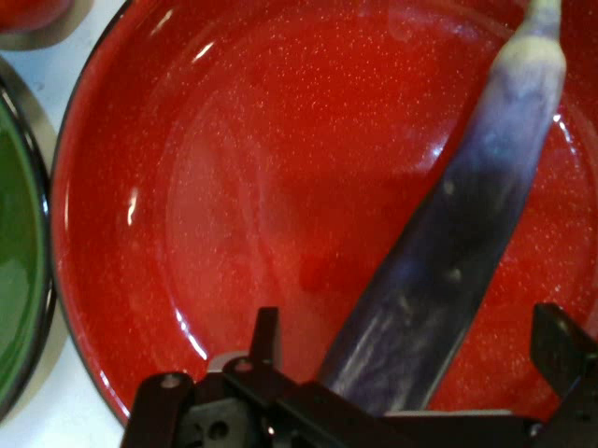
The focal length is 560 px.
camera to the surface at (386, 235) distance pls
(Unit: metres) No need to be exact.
0.24
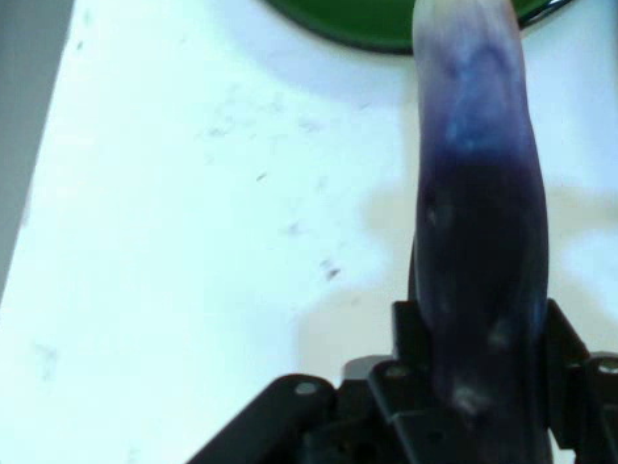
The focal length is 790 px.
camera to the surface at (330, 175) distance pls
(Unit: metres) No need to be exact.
0.39
